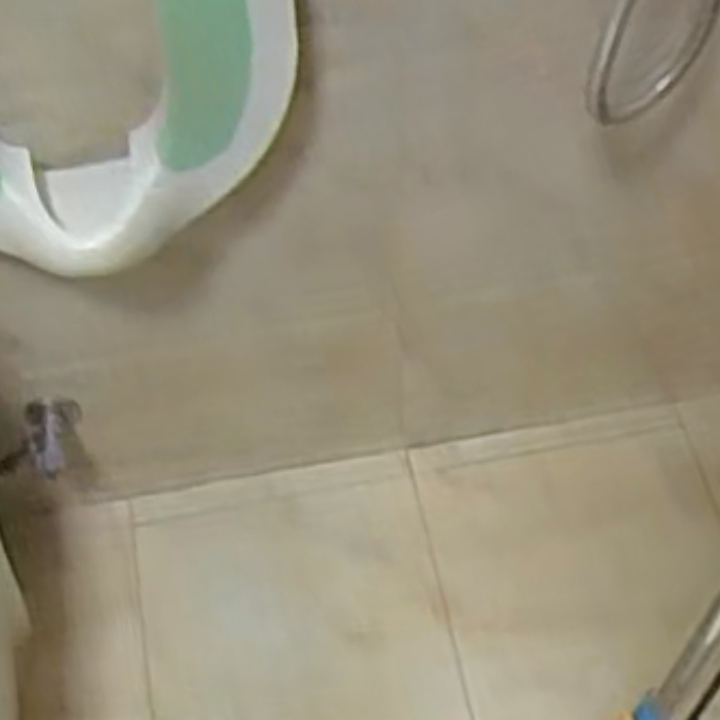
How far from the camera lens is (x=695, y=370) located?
52.32 inches

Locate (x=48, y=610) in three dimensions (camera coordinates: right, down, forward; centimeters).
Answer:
(-29.9, 24.1, 122.4)

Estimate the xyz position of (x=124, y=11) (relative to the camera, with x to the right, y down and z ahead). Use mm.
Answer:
(-151, -223, 804)

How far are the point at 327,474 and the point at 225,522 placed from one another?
0.12 metres

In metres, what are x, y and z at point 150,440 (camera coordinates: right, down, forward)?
(-0.205, 0.078, 1.245)

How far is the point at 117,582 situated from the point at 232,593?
115 mm

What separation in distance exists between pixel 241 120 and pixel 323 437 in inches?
20.93

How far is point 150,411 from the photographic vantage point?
1.21 meters

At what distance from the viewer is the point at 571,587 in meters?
1.28

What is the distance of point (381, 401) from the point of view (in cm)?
126.5

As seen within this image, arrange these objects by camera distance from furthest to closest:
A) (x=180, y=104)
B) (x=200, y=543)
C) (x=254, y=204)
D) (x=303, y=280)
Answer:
(x=200, y=543), (x=303, y=280), (x=254, y=204), (x=180, y=104)

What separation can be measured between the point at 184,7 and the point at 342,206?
0.923ft

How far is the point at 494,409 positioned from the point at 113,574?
421 mm

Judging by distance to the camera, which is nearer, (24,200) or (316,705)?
(24,200)

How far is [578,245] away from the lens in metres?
1.13

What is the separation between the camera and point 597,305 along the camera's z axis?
121.0 centimetres

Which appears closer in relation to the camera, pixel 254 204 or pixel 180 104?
pixel 180 104

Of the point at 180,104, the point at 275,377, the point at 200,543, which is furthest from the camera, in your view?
the point at 200,543

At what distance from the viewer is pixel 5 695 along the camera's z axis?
115.9 centimetres

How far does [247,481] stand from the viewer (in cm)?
132.3

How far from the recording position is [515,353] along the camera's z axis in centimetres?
124.5

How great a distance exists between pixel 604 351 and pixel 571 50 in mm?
428

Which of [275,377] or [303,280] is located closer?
[303,280]
